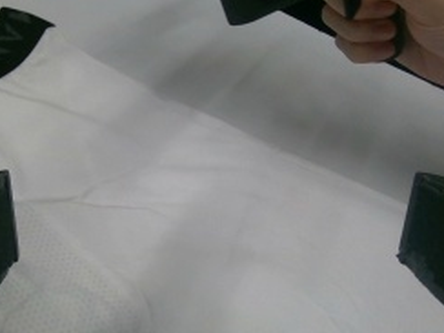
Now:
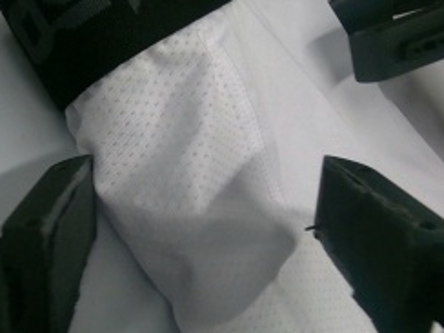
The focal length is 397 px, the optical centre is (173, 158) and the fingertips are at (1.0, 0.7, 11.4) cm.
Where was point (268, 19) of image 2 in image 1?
[28, 87]
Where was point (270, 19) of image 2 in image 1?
[31, 86]
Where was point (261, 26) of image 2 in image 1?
[10, 96]
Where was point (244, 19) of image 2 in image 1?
out of view
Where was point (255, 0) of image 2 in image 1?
[15, 80]
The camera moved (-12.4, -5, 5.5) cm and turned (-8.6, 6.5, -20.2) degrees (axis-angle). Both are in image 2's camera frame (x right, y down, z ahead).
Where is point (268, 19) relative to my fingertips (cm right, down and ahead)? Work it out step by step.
In image 1: (28, 87)
Lens distortion: small
Corrected for the turn = (28, 87) rotated by (8.6, -6.5, 20.2) degrees = (15, -40)
Parallax in x = 15 − 268 = -253 px
Pixels from centre = 15 − 173 = -158 px
Depth = (focal length × move right − pixels from centre × move ahead) / parallax = (397 × (-12.4) − (-158) × 5.5) / (-253) = (-4922.8 − (-869)) / (-253) = -4053.8 / (-253) = 16.0 cm
Right of the camera = (x − centre x) × depth / focal length = (268 − 173) × 16.0 / 397 = 3.8 cm
Down from the camera = (y − centre y) × depth / focal length = (19 − 158) × 16.0 / 397 = -5.6 cm
Offset = (right, down, depth) − fingertips = (3.8, -5.6, 16.0) − (1.0, 0.7, 11.4) = (2.8, -6.3, 4.6) cm
Between the fingers? no
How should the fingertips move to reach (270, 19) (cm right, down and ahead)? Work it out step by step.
In image 1: (31, 86)
Lens distortion: small
Corrected for the turn = (31, 86) rotated by (8.6, -6.5, 20.2) degrees = (19, -40)
Parallax in x = 19 − 270 = -251 px
Pixels from centre = 19 − 173 = -154 px
Depth = (focal length × move right − pixels from centre × move ahead) / parallax = (397 × (-12.4) − (-154) × 5.5) / (-251) = (-4922.8 − (-847)) / (-251) = -4075.8 / (-251) = 16.2 cm
Right of the camera = (x − centre x) × depth / focal length = (270 − 173) × 16.2 / 397 = 4.0 cm
Down from the camera = (y − centre y) × depth / focal length = (19 − 158) × 16.2 / 397 = -5.7 cm
Offset = (right, down, depth) − fingertips = (4.0, -5.7, 16.2) − (1.0, 0.7, 11.4) = (3.0, -6.4, 4.8) cm
Between the fingers? no
